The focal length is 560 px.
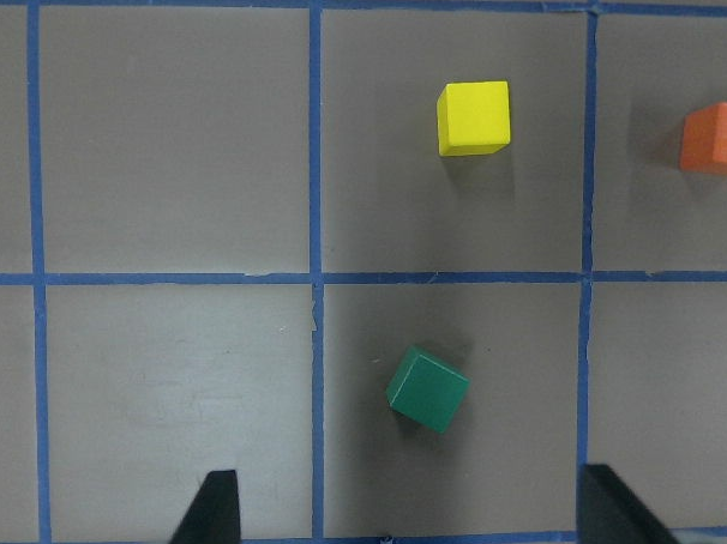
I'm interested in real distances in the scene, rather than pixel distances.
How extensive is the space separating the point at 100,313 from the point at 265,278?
5.76 inches

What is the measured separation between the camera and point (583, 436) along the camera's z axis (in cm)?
50.4

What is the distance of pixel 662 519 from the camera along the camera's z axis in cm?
51.0

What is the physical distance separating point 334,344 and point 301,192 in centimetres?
13.7

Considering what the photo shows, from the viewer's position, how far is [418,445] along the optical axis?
1.633 feet

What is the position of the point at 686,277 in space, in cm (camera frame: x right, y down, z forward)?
(29.3, 0.5, 50.5)

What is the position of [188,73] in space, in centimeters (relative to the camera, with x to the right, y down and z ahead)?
(-15.0, -17.1, 48.0)

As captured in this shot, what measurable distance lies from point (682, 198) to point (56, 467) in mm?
605

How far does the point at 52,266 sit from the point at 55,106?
0.14 meters

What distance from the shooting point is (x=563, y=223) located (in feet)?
1.63

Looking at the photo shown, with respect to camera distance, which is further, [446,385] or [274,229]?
[274,229]

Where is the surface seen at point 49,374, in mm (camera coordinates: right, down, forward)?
(-273, 89, 481)

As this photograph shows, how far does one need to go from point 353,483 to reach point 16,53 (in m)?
0.47

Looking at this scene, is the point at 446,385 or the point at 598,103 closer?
the point at 446,385

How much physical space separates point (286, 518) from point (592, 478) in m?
0.42

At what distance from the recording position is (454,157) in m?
0.49

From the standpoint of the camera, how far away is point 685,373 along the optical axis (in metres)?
0.51

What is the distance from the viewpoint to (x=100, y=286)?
48.1cm

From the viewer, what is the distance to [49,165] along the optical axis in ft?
1.56

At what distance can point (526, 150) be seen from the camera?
1.624ft

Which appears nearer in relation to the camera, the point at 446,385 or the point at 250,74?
the point at 446,385
